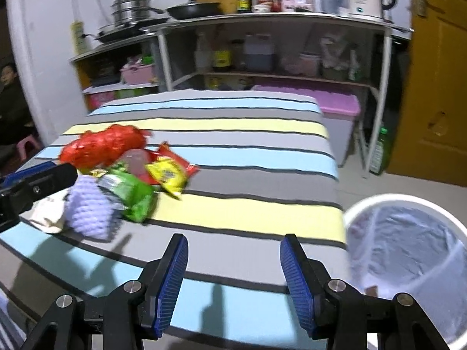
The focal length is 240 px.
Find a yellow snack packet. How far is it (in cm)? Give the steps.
Position in the image: (166, 169)
Edges: (156, 161), (182, 188)
Apparent size = √((182 - 156)² + (188 - 161)²) = 37 px
Actual size ≈ 4.5 cm
Distance = focal length × actual size / apparent size = 240 × 4.5 / 37 = 29.2 cm
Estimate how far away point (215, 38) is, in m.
1.167
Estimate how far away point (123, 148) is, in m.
0.276
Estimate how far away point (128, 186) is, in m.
0.239
